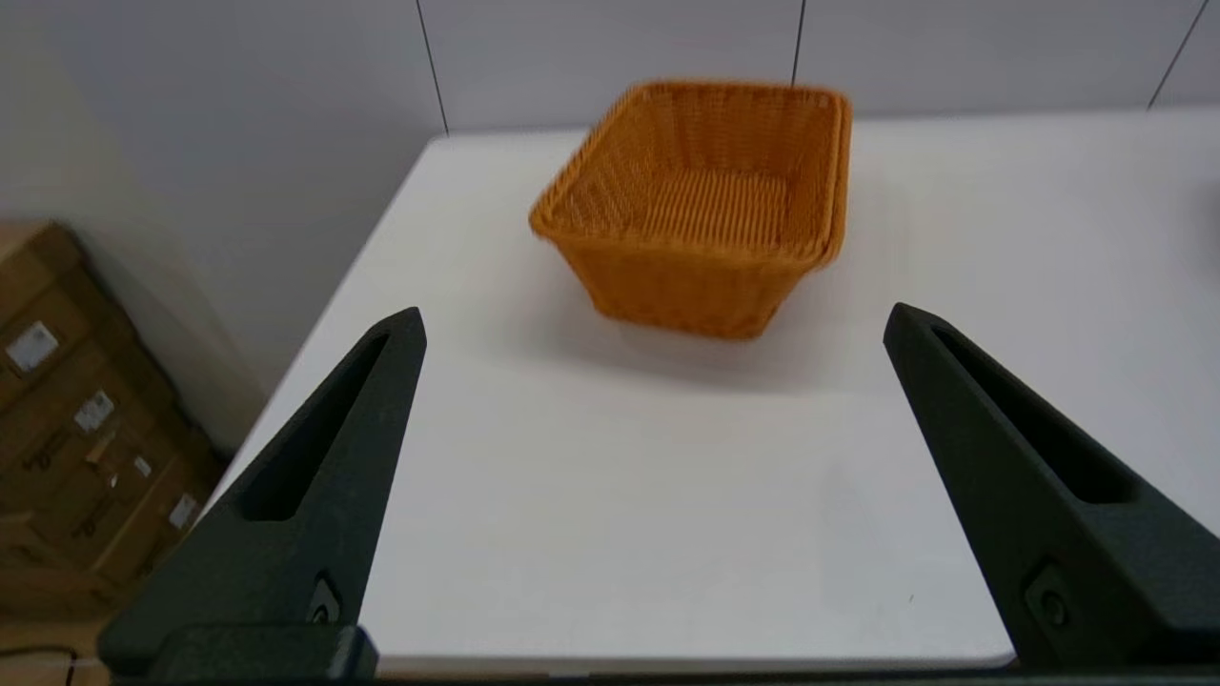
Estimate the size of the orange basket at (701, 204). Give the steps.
Real size: about 20.1 cm
Edge pixels: (540, 194), (844, 219)
Apparent size = sqrt((844 - 540)^2 + (219 - 194)^2) = 305 px
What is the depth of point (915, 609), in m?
0.282
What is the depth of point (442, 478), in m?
0.351
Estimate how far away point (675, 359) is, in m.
0.419
